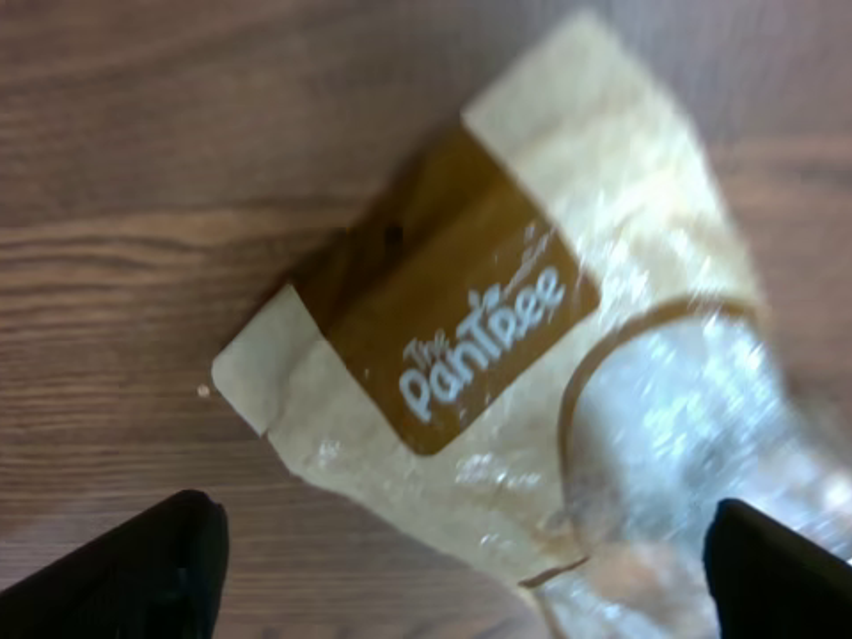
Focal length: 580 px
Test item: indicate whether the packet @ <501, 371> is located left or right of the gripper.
Going by the photo, right.
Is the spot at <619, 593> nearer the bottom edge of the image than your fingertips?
Yes.
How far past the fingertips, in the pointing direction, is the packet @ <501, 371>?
Approximately 7.0 cm.
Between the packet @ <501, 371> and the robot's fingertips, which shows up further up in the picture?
In the picture, the packet @ <501, 371> appears further up.
